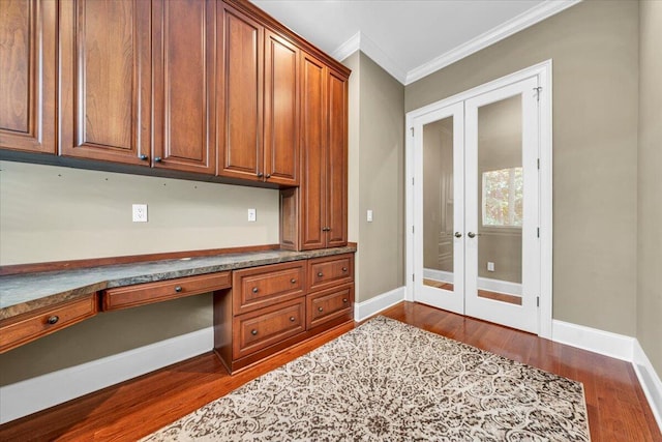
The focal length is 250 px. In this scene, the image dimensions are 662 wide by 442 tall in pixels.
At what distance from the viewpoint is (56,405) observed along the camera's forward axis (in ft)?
4.95

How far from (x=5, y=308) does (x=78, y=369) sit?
3.27 ft

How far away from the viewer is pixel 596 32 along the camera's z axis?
210 centimetres

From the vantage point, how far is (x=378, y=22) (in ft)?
8.17

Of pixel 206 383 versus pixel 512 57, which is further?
pixel 512 57

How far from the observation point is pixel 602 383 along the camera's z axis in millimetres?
1704

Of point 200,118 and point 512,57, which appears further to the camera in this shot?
point 512,57

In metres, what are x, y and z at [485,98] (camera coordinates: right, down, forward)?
(1.66, -1.31, 2.72)

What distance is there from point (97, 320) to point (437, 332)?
2.71m

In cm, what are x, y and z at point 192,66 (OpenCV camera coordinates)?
(-97, -108, 177)

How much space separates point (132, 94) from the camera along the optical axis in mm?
1551

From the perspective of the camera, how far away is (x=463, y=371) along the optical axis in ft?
5.97

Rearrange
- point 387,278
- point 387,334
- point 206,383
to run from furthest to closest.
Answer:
point 387,278, point 387,334, point 206,383

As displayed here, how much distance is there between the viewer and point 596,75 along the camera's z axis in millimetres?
2100

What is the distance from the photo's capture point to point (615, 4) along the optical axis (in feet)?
6.61

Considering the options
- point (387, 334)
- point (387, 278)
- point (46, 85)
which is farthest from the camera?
point (387, 278)

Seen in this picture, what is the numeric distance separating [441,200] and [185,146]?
2.72 meters

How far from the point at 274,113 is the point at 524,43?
2.53 metres

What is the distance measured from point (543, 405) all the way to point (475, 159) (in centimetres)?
219

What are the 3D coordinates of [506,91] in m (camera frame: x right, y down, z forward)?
(1.79, -1.32, 2.57)

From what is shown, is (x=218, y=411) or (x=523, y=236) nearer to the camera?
(x=218, y=411)

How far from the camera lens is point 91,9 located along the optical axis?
4.66 ft

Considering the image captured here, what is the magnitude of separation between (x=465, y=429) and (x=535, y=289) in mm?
1681
